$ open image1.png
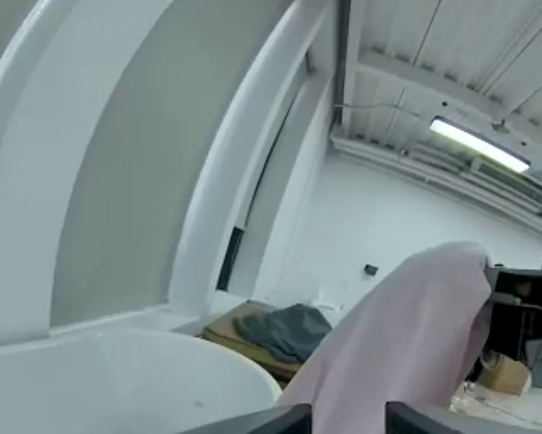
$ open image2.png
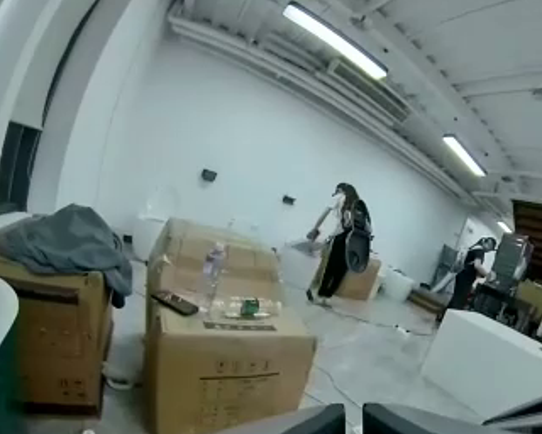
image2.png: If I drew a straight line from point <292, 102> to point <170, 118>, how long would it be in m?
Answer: 1.52 metres
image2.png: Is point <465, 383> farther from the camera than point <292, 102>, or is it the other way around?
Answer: point <292, 102>
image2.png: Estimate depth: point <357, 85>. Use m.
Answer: 3.03 metres
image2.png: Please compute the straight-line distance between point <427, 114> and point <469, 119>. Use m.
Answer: 0.69 metres
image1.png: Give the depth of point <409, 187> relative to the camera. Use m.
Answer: 3.28 metres
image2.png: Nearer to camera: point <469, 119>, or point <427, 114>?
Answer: point <469, 119>
